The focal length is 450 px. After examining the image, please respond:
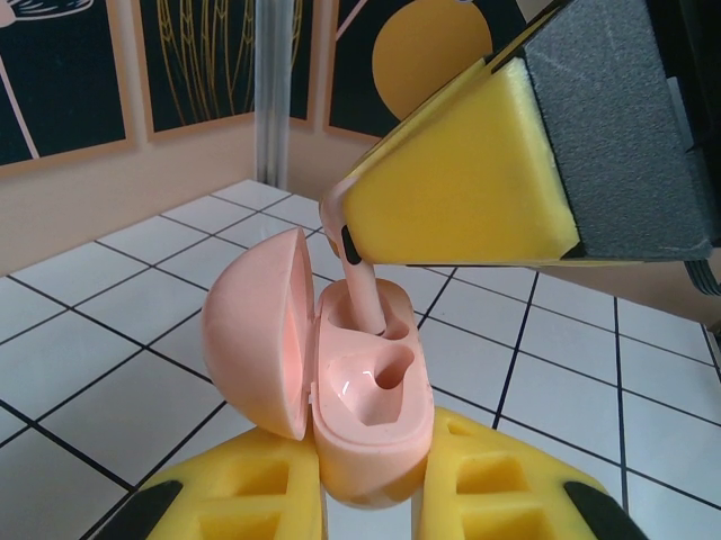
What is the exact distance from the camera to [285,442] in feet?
0.237

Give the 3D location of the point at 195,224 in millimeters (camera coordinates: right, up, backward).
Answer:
(-223, 66, -608)

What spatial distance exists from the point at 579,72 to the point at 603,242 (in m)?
0.028

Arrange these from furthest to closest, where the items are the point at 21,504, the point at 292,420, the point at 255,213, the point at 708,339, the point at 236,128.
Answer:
the point at 236,128, the point at 255,213, the point at 708,339, the point at 21,504, the point at 292,420

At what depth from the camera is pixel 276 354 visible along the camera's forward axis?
0.204 feet

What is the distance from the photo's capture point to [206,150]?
67.0 centimetres

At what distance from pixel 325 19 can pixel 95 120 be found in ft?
1.211

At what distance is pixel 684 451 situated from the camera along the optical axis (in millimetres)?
370

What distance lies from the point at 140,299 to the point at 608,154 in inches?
18.29

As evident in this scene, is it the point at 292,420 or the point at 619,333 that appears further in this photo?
the point at 619,333

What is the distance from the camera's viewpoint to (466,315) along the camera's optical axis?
19.83 inches

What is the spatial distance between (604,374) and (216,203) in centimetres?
55.8

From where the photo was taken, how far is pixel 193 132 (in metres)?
0.634

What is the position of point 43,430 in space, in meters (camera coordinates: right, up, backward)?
(-0.225, -0.113, -0.314)

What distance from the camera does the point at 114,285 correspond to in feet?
1.543

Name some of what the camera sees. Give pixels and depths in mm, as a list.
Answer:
- hinged domed lid (265, 331): 64 mm
- pale pink short-stemmed earbud (363, 295): 91 mm

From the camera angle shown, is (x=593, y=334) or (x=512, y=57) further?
(x=593, y=334)

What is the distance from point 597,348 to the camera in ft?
1.572
